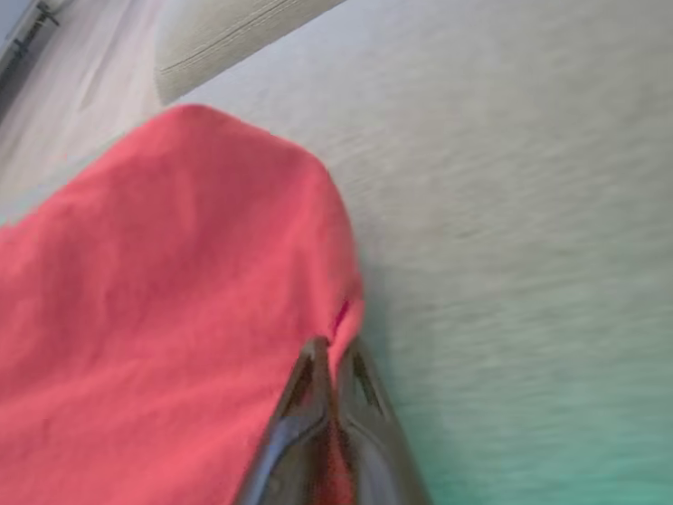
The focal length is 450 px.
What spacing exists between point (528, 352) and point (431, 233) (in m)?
0.043

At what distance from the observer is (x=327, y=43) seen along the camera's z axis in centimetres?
22.4

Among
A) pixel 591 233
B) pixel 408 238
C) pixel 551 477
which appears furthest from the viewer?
pixel 408 238

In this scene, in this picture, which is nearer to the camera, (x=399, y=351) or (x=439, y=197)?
(x=399, y=351)

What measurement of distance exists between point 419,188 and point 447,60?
59mm

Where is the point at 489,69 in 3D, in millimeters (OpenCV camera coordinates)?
(50, -59, 155)

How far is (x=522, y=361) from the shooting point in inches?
3.84

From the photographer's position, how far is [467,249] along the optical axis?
0.119 m

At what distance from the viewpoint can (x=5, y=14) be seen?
231.9cm

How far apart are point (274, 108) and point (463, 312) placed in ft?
0.462

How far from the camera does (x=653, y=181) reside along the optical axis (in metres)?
0.107

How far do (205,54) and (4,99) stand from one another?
2.637 metres

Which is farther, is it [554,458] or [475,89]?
[475,89]

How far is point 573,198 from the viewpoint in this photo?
0.114 meters

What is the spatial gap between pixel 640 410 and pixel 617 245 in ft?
0.123

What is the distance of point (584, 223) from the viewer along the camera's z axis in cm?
10.9

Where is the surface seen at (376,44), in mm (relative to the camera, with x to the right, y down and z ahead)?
(17, -86, 200)

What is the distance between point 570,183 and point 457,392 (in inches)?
2.39

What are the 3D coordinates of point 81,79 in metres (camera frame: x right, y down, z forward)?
(-1.019, -0.690, 1.849)

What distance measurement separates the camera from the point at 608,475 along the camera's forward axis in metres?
0.079

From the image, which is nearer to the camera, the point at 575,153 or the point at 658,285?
the point at 658,285

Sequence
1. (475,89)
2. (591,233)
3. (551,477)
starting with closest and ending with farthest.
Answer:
(551,477) → (591,233) → (475,89)

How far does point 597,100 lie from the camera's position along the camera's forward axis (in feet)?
0.419
